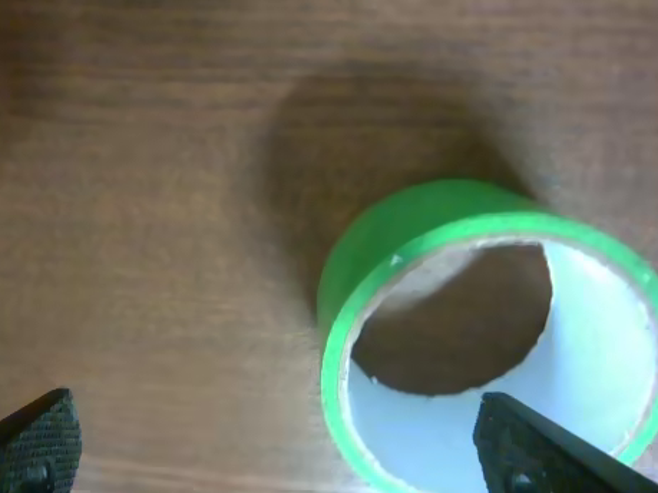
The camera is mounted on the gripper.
does the green tape roll at pixel x=493, y=337 sit further than 8 cm away from the lens
Write 1 for yes and 0 for no.
1

what is distance of the spot at pixel x=314, y=275 to the camera
Measure in centimeters. Just the number.
16.6

Please tell me the depth of the spot at pixel x=513, y=248 as seen from the camera. Measure in centimeters. Just the number.
16.7

Camera-to-spot at pixel x=558, y=267 range in centimeters? Just the number.
16.6

How far does the spot at pixel x=102, y=33 sit from the green tape roll at pixel x=493, y=337 in centimeters? Just the number.
16.9

From the spot at pixel x=513, y=248, how far is the spot at pixel x=602, y=318 in centimeters? Just the number.
3.5

